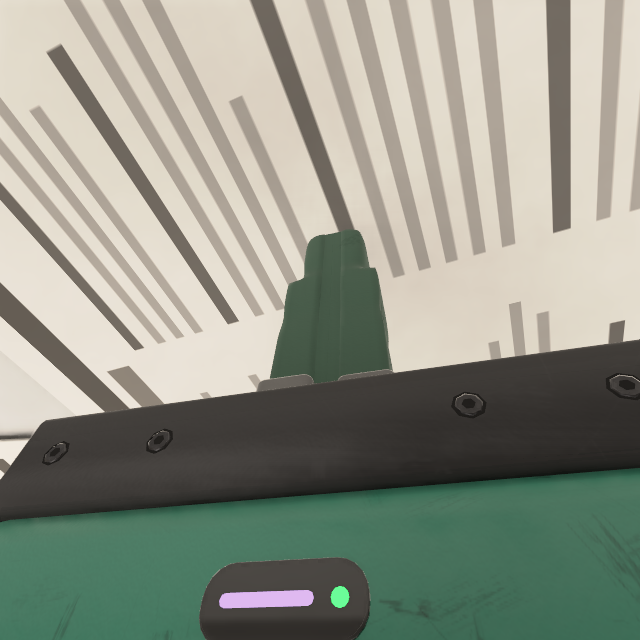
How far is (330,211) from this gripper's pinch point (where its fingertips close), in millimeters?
39

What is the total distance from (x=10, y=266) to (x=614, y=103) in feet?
0.932

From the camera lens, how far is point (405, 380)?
65 millimetres

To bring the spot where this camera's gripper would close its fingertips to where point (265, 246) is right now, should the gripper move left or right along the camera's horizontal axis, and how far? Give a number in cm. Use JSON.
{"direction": "left", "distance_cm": 3.4}

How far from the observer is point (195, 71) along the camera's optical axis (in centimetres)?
14.9

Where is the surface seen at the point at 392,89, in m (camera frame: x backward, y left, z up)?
(-0.149, -0.027, 0.086)

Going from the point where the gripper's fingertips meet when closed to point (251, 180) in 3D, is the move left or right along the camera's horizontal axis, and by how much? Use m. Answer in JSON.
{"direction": "left", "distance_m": 0.037}

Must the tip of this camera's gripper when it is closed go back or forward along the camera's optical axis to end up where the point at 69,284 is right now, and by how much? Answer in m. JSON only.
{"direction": "forward", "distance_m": 0.064}

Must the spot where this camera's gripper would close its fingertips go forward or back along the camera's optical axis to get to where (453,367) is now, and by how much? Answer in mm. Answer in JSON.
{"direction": "back", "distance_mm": 86}

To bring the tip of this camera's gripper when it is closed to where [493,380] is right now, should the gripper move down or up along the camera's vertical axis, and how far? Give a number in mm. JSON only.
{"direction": "down", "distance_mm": 33}

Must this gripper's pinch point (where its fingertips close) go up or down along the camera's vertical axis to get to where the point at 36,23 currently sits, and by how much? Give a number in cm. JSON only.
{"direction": "up", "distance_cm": 8.2}

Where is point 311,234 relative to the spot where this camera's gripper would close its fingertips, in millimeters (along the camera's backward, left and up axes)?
(-38, 11, 16)

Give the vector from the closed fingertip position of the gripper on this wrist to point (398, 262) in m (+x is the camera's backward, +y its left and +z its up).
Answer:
(-0.044, -0.031, 0.004)

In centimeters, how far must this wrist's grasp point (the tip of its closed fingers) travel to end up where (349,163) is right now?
4.5

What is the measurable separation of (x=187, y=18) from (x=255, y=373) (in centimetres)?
17.8

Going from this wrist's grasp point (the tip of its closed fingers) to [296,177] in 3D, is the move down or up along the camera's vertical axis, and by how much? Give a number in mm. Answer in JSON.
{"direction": "up", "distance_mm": 37}

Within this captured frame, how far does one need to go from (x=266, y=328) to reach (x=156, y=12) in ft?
0.475

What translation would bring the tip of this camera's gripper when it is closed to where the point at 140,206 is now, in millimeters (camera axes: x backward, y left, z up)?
(-34, 90, 28)

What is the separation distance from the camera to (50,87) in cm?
15.5

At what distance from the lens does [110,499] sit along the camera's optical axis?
2.39 inches
